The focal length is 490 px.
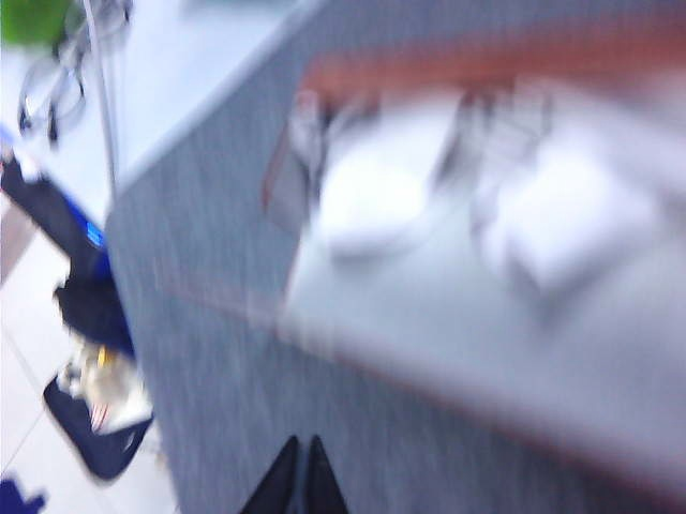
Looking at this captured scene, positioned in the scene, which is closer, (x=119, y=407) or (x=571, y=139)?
(x=571, y=139)

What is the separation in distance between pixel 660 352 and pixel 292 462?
0.102 metres

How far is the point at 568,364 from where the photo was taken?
0.140 metres

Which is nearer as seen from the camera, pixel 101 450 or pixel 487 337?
pixel 487 337

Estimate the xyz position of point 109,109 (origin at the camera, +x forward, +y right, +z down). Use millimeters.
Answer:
(362, -177, -108)

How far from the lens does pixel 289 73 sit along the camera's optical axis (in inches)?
9.68

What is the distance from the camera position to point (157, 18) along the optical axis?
14.65 inches

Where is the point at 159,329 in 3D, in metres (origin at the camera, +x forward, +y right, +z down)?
(0.229, -0.089, 0.035)

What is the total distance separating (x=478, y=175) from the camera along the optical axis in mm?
165

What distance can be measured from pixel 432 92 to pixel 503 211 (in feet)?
0.149

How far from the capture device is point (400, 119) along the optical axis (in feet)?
0.551

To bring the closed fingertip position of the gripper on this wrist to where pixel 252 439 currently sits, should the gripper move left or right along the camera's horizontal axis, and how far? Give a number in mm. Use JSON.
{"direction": "left", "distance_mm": 28}

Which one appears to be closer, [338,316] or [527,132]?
[527,132]

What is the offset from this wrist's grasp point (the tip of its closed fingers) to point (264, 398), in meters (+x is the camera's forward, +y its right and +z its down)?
(0.094, -0.024, 0.019)

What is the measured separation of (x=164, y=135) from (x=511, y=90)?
246 millimetres

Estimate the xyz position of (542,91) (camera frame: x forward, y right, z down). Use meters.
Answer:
(0.136, 0.054, -0.046)

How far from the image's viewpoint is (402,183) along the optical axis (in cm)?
17.5

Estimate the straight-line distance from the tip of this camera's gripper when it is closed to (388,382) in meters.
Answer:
0.075

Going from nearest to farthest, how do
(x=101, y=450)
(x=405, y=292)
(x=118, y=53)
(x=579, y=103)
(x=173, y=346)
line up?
(x=579, y=103) < (x=405, y=292) < (x=173, y=346) < (x=118, y=53) < (x=101, y=450)

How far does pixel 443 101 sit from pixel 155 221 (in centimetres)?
16.9

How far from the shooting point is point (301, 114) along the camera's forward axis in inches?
7.41

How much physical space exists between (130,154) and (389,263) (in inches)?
9.16

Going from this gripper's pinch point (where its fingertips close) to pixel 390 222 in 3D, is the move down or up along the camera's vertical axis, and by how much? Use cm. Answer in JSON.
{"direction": "up", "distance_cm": 4.9}

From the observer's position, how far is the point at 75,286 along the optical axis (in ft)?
2.505

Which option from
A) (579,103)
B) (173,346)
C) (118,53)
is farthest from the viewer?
(118,53)

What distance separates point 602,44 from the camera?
12.8cm
